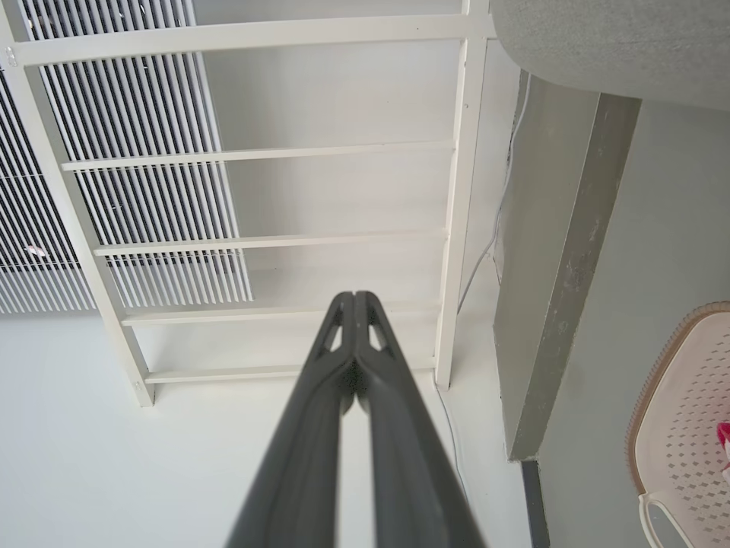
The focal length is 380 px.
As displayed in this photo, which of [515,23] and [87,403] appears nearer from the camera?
[515,23]

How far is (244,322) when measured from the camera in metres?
1.024

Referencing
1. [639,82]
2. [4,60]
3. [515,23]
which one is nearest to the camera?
[639,82]

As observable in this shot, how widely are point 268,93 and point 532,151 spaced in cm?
60.3

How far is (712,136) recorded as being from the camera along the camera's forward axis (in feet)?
1.566

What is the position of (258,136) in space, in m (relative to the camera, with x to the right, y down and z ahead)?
(-0.260, -0.338, 0.900)

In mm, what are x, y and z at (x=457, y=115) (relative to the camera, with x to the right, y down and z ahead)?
(180, -308, 730)

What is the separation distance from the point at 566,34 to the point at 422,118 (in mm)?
680

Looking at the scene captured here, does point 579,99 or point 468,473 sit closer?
point 579,99

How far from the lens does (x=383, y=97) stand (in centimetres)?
87.5

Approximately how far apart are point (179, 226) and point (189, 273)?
0.405 feet

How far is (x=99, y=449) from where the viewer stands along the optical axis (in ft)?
3.098

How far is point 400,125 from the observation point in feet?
2.986

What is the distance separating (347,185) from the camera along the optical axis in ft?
3.122

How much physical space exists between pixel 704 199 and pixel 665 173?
7.8 cm

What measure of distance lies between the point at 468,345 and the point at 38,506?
4.039ft

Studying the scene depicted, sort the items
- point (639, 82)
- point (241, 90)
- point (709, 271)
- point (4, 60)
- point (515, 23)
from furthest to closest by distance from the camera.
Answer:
point (241, 90) > point (4, 60) > point (709, 271) > point (515, 23) > point (639, 82)

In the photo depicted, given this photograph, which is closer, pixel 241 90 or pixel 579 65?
pixel 579 65

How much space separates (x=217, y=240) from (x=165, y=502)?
696mm

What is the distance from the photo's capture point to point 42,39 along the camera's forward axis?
2.009 feet

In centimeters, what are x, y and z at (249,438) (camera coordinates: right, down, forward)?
(-30.6, 43.5, 97.5)

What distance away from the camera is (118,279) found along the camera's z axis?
85.9cm

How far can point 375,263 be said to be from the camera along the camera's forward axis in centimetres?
107.5
